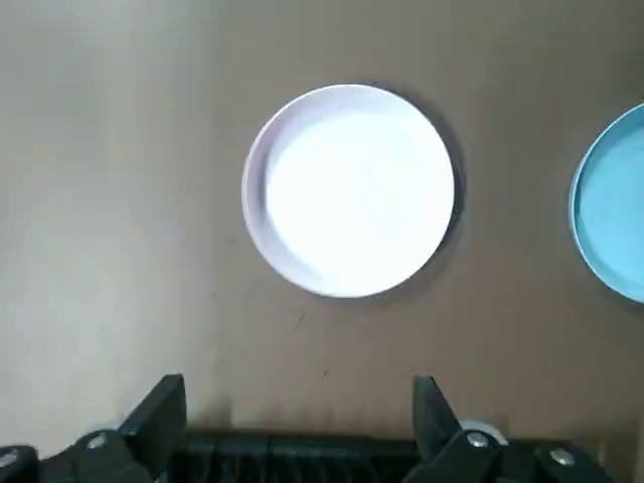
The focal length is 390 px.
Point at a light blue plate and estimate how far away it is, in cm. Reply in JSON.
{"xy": [607, 191], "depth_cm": 35.2}
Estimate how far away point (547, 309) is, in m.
0.365
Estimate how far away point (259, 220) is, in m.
0.359
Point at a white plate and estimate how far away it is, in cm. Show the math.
Location: (347, 183)
Opposite edges: (242, 190), (453, 190)
Size in pixels = 453 - 242 = 211 px
True size ≈ 18.9 cm
Distance from the camera = focal length × true size / size in pixels = 390 × 18.9 / 211 = 34.9 cm
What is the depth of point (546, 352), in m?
0.369
